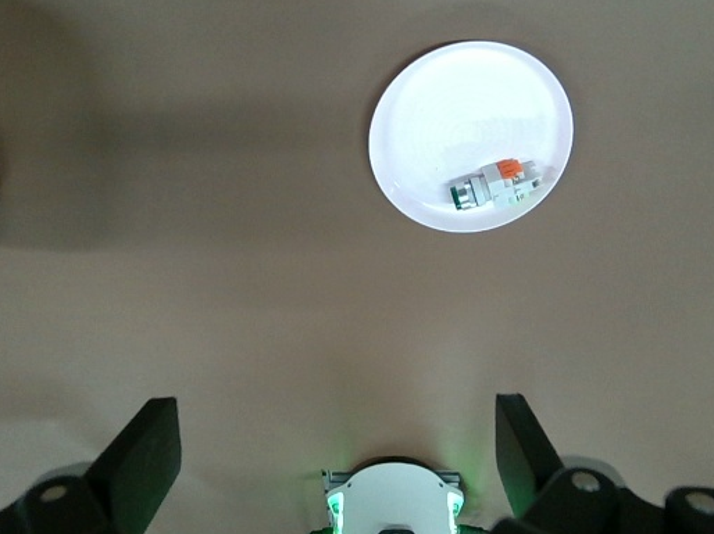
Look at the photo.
Q1. left or right of the jaws: the plate at x=472, y=104
A1. right

Q2. What distance separates the plate at x=472, y=104 from the camera? Measure in cm.
A2. 48.6 cm

